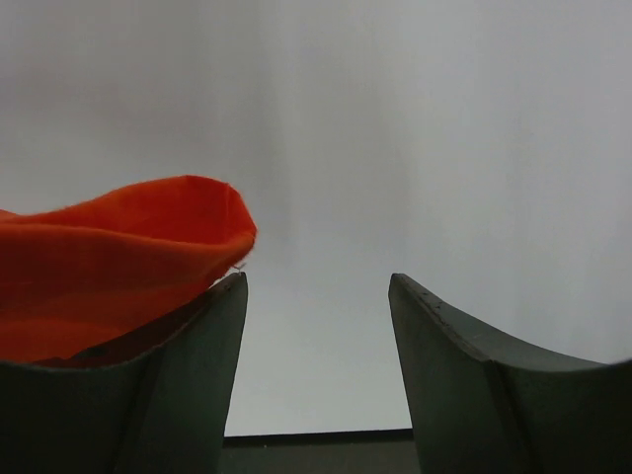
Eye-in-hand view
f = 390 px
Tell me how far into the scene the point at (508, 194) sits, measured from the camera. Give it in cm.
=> 30.4 centimeters, roughly.
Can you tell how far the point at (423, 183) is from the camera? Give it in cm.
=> 30.1 centimeters from the camera.
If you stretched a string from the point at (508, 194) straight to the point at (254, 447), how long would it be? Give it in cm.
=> It's about 30.0 centimeters.
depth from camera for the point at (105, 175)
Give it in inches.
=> Around 11.6 inches.
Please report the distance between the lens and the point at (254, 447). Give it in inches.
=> Estimated at 13.1 inches.
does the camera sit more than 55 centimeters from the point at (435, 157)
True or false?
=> false
